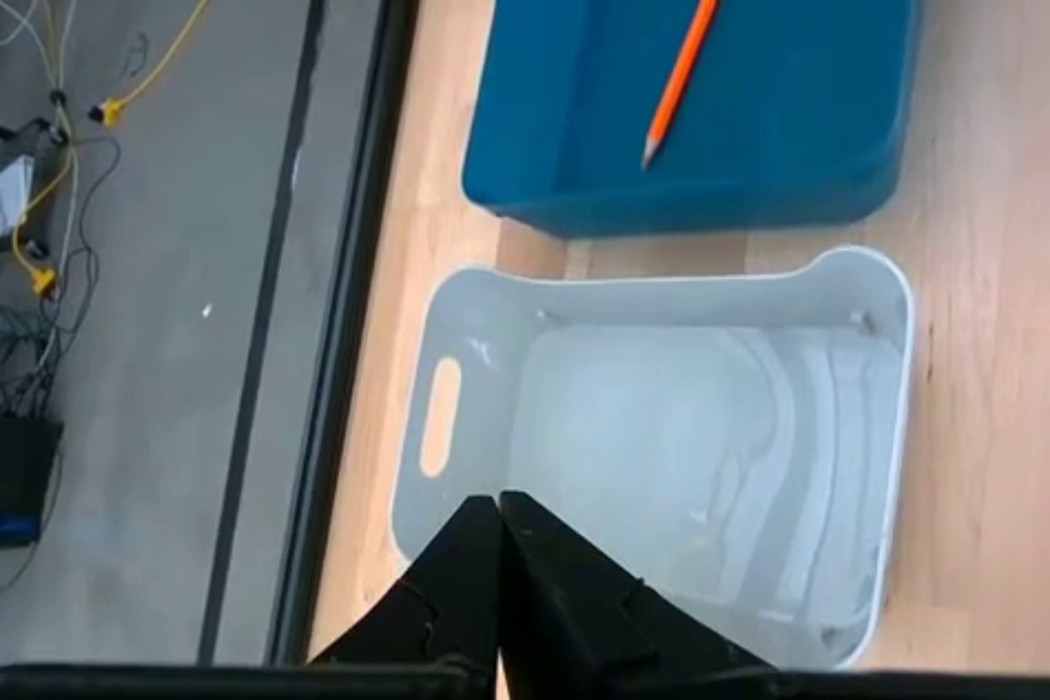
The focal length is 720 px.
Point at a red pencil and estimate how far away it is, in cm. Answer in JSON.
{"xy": [694, 40], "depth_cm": 35.7}
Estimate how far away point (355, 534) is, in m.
0.449
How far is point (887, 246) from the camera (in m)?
0.291
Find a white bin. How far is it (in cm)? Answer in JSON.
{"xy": [683, 406], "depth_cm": 33.1}
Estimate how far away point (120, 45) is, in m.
2.818
